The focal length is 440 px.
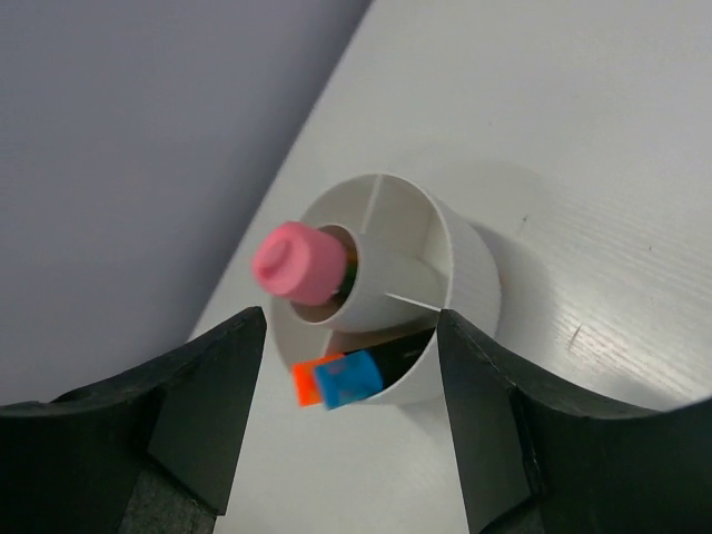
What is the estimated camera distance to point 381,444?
335mm

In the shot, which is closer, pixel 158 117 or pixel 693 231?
pixel 693 231

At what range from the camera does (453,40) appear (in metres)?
0.393

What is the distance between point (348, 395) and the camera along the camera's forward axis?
0.245 m

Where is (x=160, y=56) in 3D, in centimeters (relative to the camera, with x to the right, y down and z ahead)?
(-20.4, -20.6, 42.9)

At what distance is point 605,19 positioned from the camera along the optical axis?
0.308 m

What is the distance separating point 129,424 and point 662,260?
0.279m

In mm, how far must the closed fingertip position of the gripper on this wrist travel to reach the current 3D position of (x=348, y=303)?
84

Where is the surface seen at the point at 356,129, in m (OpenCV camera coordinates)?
(-0.009, -0.136, 0.444)

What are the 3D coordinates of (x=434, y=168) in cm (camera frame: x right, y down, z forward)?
(5.8, -8.1, 37.0)

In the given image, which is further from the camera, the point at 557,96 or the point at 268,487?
the point at 268,487

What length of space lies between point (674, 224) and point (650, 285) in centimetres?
3.8

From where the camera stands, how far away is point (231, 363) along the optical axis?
0.117m

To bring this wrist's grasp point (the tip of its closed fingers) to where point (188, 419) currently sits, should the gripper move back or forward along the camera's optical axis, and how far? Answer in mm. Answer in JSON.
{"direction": "back", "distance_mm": 60}

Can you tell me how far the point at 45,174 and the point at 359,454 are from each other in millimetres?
389

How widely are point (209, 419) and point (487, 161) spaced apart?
0.970 feet

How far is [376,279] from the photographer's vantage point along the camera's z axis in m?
0.241

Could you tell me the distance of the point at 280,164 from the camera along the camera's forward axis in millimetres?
560

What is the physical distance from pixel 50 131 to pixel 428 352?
1.327ft

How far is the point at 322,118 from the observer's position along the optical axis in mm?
484

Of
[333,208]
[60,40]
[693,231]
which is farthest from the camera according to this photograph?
[60,40]

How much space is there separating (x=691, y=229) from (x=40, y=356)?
61.2cm

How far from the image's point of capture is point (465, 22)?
38.8cm

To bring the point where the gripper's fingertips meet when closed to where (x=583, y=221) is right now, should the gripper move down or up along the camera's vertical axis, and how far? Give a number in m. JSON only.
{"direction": "up", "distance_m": 0.046}

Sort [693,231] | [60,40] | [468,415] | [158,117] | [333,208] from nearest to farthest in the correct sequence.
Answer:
[468,415]
[693,231]
[333,208]
[60,40]
[158,117]

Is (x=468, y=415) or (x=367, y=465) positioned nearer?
(x=468, y=415)

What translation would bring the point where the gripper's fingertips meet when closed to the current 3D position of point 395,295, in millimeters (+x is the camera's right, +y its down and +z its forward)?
(23, -1, 100)
